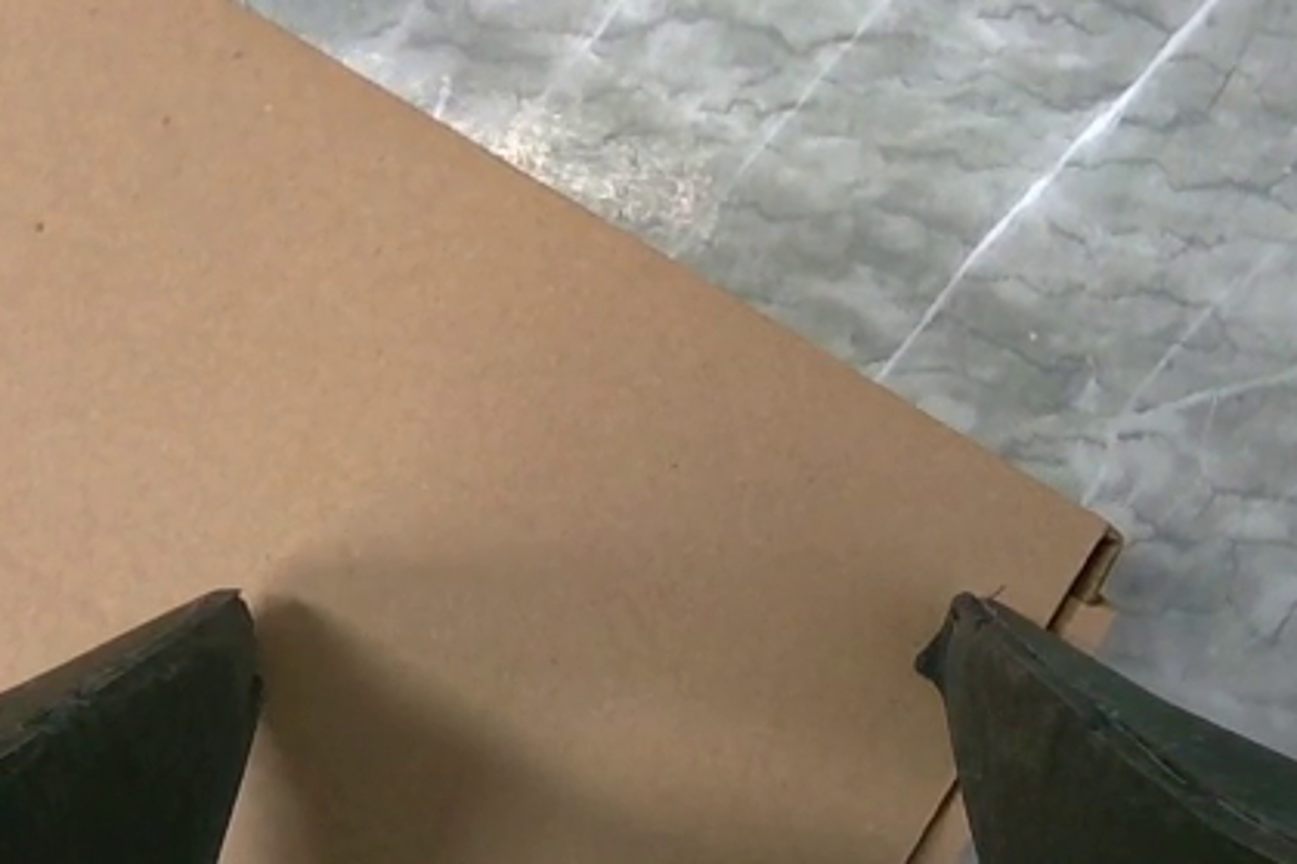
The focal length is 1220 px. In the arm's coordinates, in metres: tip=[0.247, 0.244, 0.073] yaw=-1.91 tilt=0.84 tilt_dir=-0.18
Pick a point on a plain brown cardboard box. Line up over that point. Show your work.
Plain brown cardboard box: at (131, 314)
Going straight down, the gripper lands at: (599, 624)
Offset right in the image: about -0.060 m
Offset up in the image: about 0.039 m
Image right, in the arm's axes = (cos(yaw), sin(yaw)) = (cos(-1.91), sin(-1.91)) = (-0.333, -0.943)
Image up, in the arm's axes = (-sin(yaw), cos(yaw)) = (0.943, -0.333)
Move = offset right * image right + offset up * image up = -0.060 * (-0.333, -0.943) + 0.039 * (0.943, -0.333) = (0.057, 0.044) m
New position = tip + move = (0.247, 0.244) + (0.057, 0.044) = (0.304, 0.288) m
Length of the move = sqrt(0.057^2 + 0.044^2) = 0.072 m
Lined up before moving (within 0.02 m)? 0.072 >= 0.02, so no
